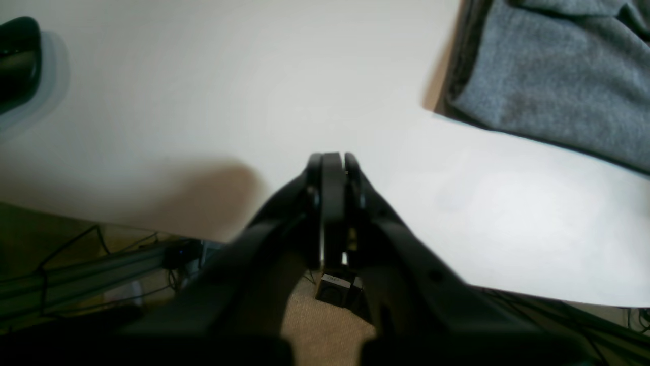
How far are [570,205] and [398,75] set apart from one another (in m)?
0.129

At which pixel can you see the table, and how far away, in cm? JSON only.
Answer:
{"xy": [203, 91], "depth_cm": 17.9}

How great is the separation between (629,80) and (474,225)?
0.420 feet

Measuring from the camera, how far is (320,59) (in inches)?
6.93

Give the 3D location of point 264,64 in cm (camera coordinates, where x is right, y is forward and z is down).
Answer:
(-4.3, 17.8, -7.8)

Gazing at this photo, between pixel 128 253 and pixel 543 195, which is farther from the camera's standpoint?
pixel 128 253

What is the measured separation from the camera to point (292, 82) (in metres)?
0.176

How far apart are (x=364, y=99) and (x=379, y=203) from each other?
102mm

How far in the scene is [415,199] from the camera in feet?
0.551

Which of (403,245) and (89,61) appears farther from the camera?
(89,61)

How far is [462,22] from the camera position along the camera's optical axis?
17.2 centimetres

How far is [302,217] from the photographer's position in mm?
89

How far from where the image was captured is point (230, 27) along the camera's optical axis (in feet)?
0.593

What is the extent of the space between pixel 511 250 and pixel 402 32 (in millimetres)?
149

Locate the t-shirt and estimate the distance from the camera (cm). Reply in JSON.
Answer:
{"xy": [558, 81], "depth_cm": 16.3}

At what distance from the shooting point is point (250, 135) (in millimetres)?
175

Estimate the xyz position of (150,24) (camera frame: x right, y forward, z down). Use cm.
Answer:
(-12.2, 18.5, -10.9)

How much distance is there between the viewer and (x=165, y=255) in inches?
26.20
